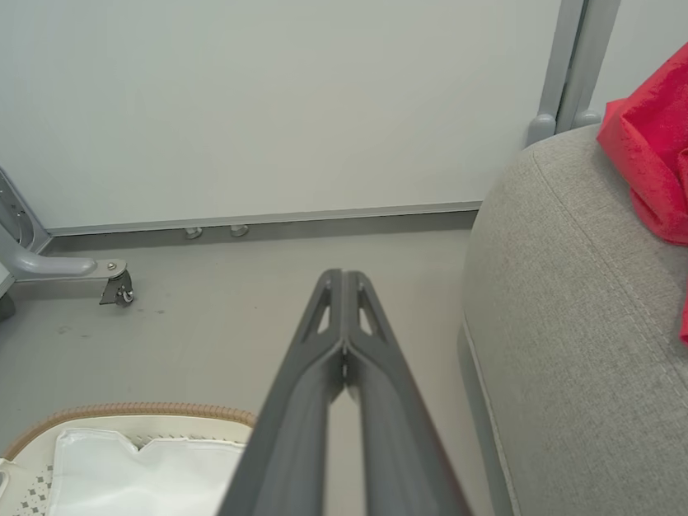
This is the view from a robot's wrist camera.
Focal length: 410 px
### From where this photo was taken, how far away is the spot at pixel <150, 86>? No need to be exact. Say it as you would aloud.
six hundred nine millimetres

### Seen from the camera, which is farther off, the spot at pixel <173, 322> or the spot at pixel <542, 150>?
the spot at pixel <173, 322>

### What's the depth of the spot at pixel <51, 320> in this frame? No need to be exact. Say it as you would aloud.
seven hundred twenty-three millimetres

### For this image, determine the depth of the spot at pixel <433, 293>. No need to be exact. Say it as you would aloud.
six hundred eighty-nine millimetres

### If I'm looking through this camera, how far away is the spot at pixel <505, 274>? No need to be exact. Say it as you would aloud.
three hundred fifty-eight millimetres

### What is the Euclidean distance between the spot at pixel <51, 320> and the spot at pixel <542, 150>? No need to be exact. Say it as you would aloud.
eight hundred thirty-five millimetres

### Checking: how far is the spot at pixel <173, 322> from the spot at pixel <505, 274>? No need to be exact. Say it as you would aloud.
five hundred sixty-two millimetres

